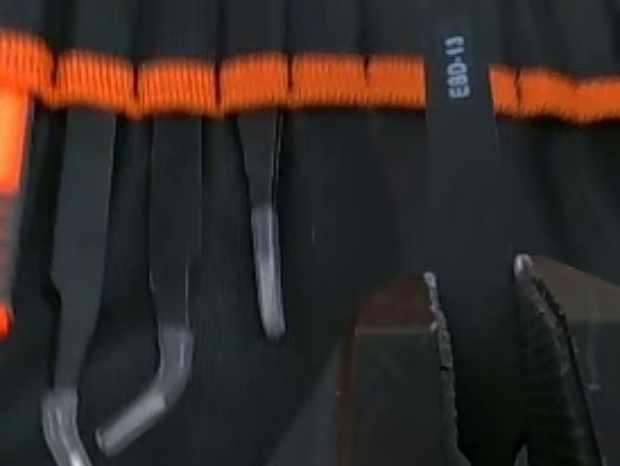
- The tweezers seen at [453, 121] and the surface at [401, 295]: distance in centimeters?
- ~3.3 centimeters
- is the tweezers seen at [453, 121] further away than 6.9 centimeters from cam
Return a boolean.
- true
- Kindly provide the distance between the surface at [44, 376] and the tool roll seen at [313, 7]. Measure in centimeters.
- ~9.1 centimeters
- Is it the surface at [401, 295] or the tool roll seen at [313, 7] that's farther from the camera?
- the tool roll seen at [313, 7]
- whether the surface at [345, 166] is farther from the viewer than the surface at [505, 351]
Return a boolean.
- true
